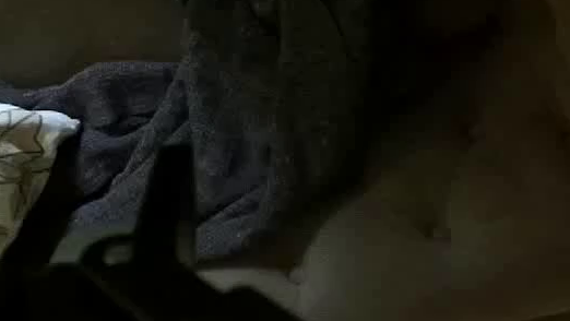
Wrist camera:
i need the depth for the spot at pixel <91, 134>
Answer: 928mm.
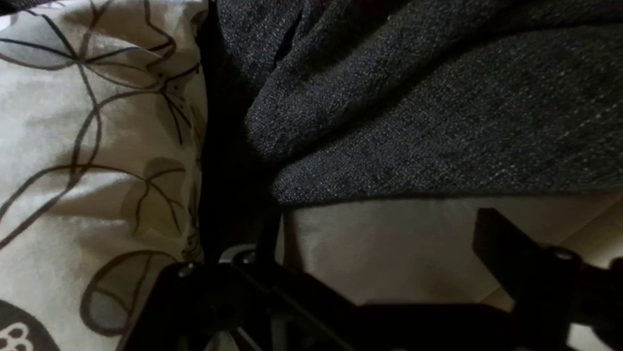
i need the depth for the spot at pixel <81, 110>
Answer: 205mm.
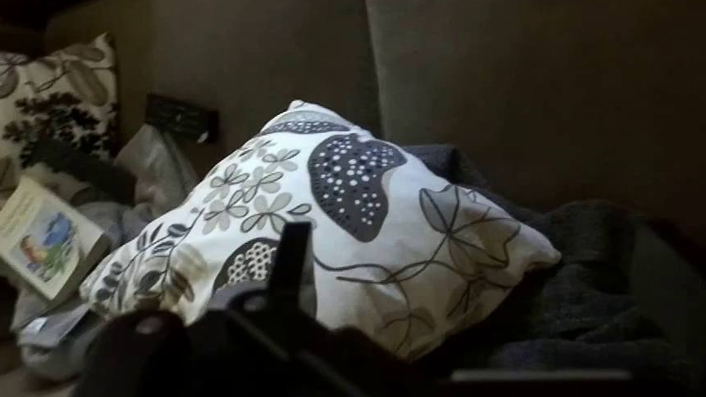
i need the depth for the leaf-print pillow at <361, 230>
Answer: 549mm.
